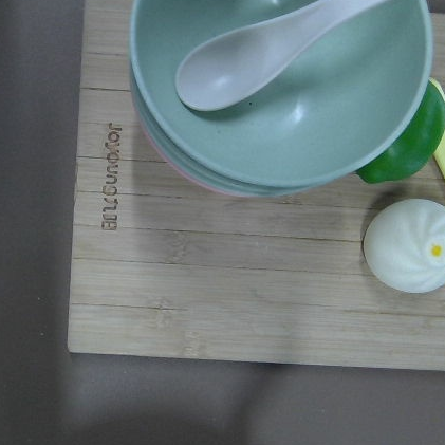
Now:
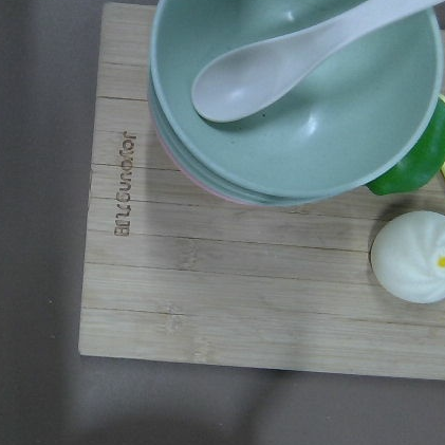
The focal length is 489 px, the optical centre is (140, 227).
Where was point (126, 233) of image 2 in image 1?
[113, 227]
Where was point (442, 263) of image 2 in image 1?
[435, 252]
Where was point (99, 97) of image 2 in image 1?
[83, 88]
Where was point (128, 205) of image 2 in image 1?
[115, 199]
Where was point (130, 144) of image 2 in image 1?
[116, 136]
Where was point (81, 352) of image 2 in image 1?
[71, 349]
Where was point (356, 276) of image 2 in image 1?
[349, 266]
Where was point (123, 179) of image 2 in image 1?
[109, 172]
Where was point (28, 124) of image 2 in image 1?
[11, 117]
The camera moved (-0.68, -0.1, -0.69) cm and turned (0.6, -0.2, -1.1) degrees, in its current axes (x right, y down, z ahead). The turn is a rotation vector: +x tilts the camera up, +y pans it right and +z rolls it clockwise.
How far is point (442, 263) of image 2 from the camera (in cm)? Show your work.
Match in image 1: (435, 252)
Lens distortion: small
With the camera's turn undone = (435, 252) rotated by (-0.6, 0.2, 1.1) degrees = (437, 263)
Shift in x = 437 - 442 = -5 px, too small to triangulate
Depth ≈ 30.0 cm
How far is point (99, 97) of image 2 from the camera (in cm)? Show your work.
Match in image 1: (83, 88)
Lens distortion: small
With the camera's turn undone = (83, 88) rotated by (-0.6, 0.2, 1.1) degrees = (88, 93)
Shift in x = 88 - 99 = -11 px
Pixels from centre = 88 - 140 = -52 px
Depth = (focal length · move right - pixels from centre · move ahead) / shift = (489 · (-0.68) - (-52) · (-0.69)) / (-11) = (-332.52 - 35.88) / (-11) = -368.4 / (-11) = 33.5 cm
